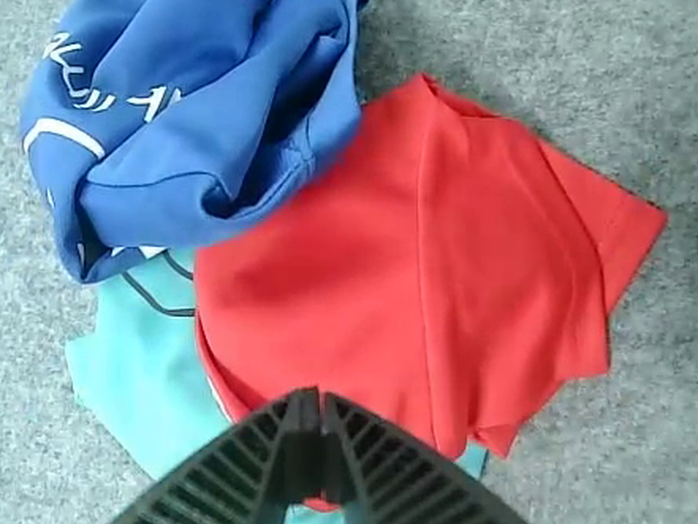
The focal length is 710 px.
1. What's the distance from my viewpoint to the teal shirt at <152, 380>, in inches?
About 10.8 inches.
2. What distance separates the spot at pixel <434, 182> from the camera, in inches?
About 9.7 inches from the camera.
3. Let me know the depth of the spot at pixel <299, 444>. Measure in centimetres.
Its depth is about 11.7 centimetres.
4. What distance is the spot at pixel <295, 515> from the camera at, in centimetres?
The camera is 26.9 centimetres from the spot at pixel <295, 515>.
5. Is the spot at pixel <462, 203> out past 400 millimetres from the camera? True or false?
false
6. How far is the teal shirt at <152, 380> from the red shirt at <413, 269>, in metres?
I'd say 0.114 metres.
